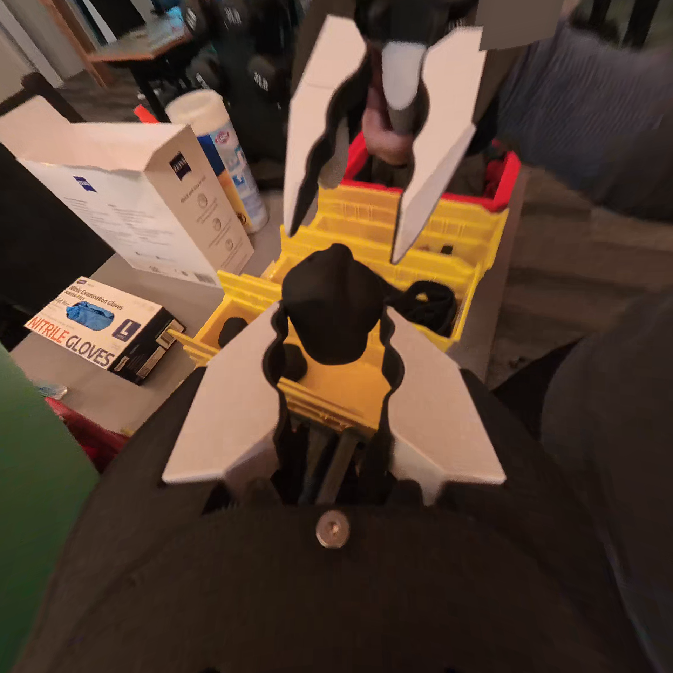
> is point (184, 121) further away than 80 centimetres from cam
No.
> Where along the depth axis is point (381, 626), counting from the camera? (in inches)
It's 1.6 inches away.
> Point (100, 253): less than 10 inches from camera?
No.
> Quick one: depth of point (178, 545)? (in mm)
Looks like 48 millimetres.
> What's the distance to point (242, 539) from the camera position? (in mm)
The camera is 49 millimetres from point (242, 539).
